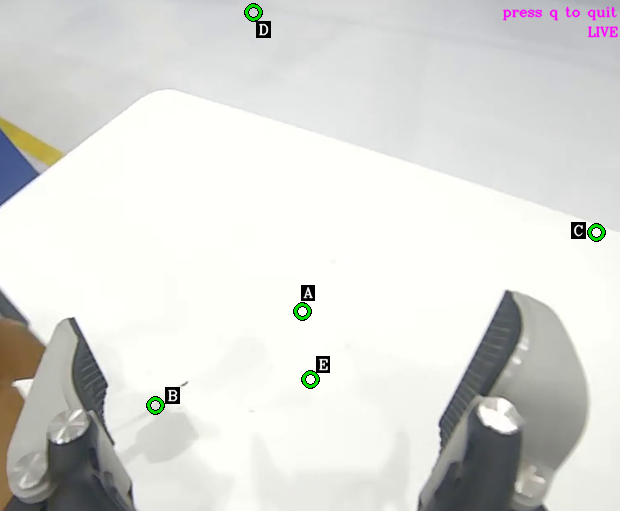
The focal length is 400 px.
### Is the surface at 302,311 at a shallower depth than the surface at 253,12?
Yes

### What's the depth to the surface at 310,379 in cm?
36.8 centimeters

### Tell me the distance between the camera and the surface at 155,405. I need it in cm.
36.4 centimeters

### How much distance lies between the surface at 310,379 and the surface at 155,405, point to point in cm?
15.7 centimeters

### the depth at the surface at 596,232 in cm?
44.2 centimeters

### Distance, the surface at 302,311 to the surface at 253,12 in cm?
280.7 centimeters

